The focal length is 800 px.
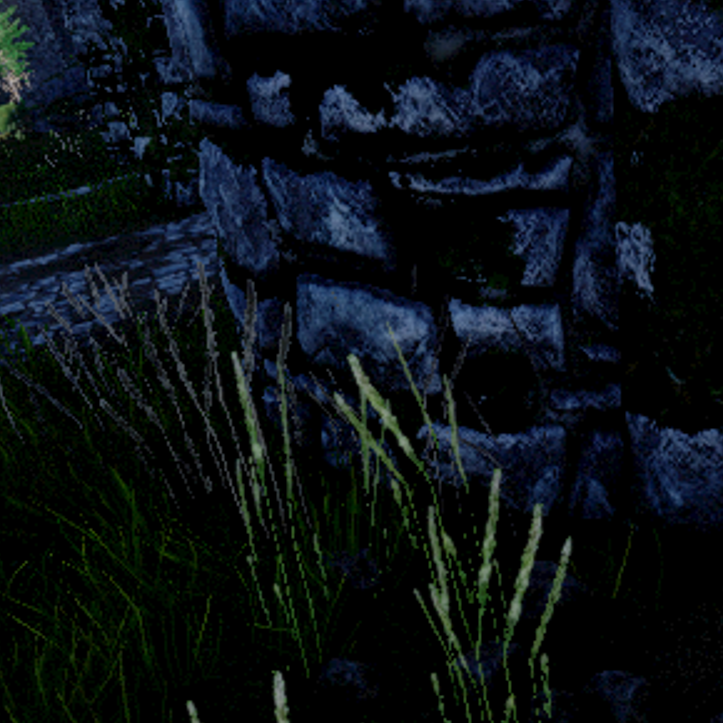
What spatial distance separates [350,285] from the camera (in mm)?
3652

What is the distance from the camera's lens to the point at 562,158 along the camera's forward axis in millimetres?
3017

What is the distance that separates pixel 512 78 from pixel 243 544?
227 centimetres

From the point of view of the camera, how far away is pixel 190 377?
6186mm

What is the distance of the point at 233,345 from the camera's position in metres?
6.18

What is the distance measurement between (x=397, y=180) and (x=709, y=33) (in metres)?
1.35

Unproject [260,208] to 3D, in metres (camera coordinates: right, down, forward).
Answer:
(-0.43, -0.67, 4.05)

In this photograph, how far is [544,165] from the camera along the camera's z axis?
3062 millimetres

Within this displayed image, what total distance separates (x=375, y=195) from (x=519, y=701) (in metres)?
2.06

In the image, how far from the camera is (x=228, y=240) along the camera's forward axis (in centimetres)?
442

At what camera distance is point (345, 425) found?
401 cm

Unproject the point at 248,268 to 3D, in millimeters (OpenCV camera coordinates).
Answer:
(-528, -422, 4312)

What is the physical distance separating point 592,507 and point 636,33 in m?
1.78

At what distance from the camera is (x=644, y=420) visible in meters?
2.92

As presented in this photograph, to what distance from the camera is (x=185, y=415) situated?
15.7 ft

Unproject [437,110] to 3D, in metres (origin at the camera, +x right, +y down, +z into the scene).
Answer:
(0.31, -0.89, 3.17)
